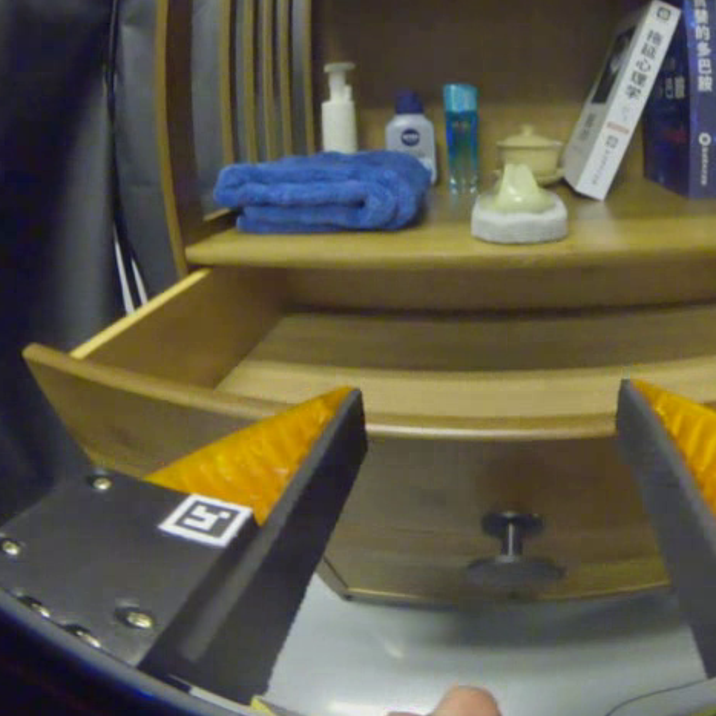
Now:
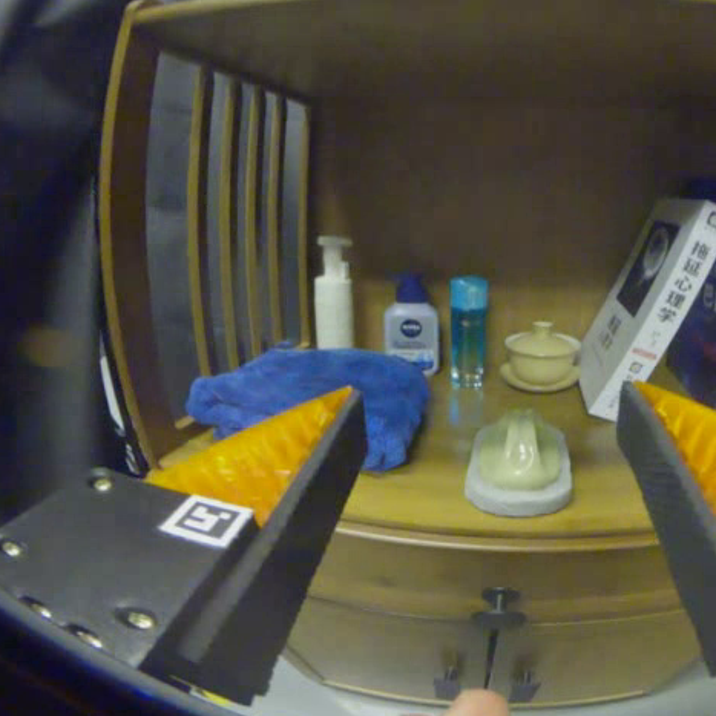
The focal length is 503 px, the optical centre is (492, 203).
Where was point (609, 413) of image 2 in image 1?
[593, 192]
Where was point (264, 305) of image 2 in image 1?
[278, 134]
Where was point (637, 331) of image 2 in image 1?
[608, 112]
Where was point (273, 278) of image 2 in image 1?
[285, 110]
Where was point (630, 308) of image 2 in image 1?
[601, 100]
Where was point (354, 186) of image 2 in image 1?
[353, 33]
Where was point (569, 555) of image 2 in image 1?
[574, 260]
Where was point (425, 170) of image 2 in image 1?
[415, 15]
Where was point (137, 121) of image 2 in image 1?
out of view
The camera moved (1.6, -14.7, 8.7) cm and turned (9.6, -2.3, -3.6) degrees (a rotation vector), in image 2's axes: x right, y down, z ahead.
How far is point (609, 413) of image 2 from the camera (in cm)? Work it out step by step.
In image 1: (593, 192)
Lens distortion: too large to triangulate
Estimated depth ≈ 42.4 cm
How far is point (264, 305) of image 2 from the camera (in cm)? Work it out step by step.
In image 1: (278, 134)
Lens distortion: too large to triangulate
Estimated depth ≈ 48.8 cm
